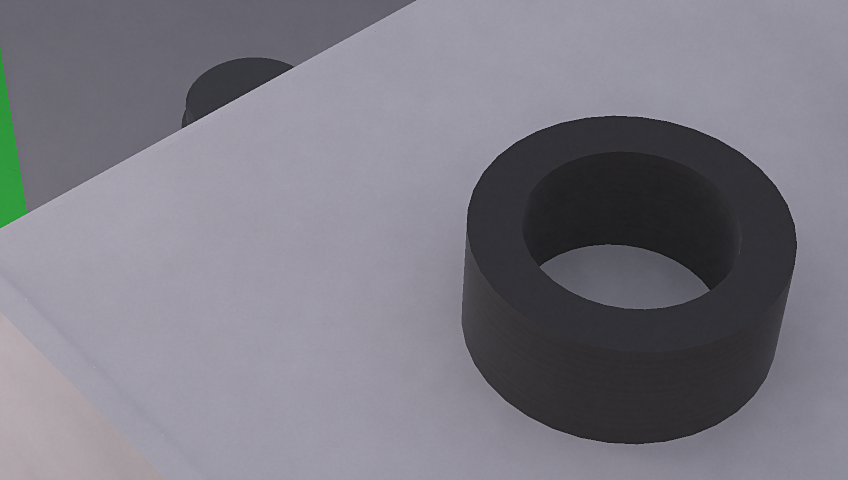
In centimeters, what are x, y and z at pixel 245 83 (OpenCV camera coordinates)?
(-11.0, -9.7, 128.9)

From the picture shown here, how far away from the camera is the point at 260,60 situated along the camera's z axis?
1.30 metres

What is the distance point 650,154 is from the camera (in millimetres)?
744

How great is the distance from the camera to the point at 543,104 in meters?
0.83

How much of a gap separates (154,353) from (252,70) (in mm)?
579

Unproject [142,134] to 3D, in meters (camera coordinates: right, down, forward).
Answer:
(-0.197, -0.074, 1.460)

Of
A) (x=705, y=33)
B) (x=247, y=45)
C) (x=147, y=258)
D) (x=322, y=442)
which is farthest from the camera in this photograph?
(x=247, y=45)

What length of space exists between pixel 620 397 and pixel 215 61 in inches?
34.14

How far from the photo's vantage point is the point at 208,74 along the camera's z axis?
1294 mm

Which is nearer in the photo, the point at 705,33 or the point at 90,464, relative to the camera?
the point at 90,464

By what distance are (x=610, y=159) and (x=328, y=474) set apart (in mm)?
153

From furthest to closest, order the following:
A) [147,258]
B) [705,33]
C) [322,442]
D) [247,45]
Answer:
[247,45]
[705,33]
[147,258]
[322,442]

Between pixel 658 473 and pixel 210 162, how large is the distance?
8.63 inches

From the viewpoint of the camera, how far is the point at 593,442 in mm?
714

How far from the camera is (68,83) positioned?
1.50m

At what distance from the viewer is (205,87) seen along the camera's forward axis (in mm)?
1285

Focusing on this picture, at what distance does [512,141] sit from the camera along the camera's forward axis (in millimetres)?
817

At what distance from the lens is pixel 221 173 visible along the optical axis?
0.80 metres

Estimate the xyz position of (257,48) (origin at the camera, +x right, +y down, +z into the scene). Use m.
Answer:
(-0.122, -0.140, 1.527)

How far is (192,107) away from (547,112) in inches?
19.02

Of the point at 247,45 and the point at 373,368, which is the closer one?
the point at 373,368

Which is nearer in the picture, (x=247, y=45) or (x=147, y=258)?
(x=147, y=258)

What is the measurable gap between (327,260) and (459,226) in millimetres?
53
